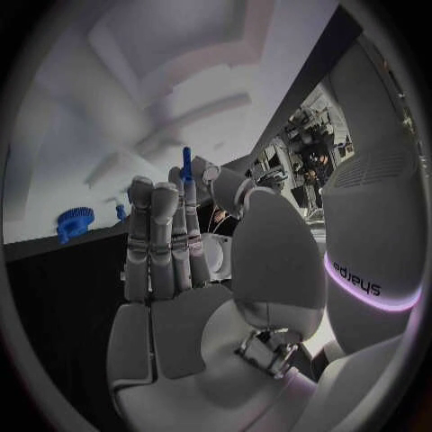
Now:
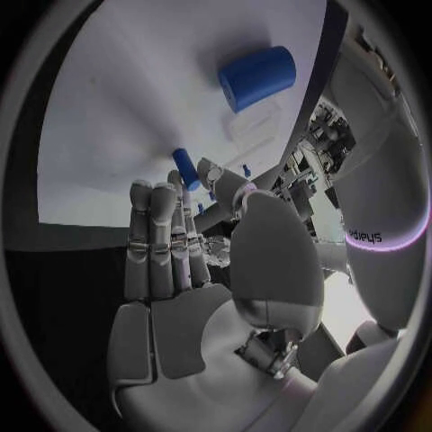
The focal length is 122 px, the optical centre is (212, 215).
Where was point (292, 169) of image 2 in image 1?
[262, 164]
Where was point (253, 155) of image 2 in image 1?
[202, 125]
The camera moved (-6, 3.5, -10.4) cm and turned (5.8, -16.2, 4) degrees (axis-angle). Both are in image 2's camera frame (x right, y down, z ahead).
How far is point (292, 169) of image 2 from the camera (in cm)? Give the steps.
Same point in image 1: (262, 164)
Lens distortion: too large to triangulate
Depth by eye ≈ 165.4 cm
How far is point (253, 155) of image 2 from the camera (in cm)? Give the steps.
Same point in image 1: (202, 125)
Lens distortion: too large to triangulate
Depth by eye ≈ 20.8 cm
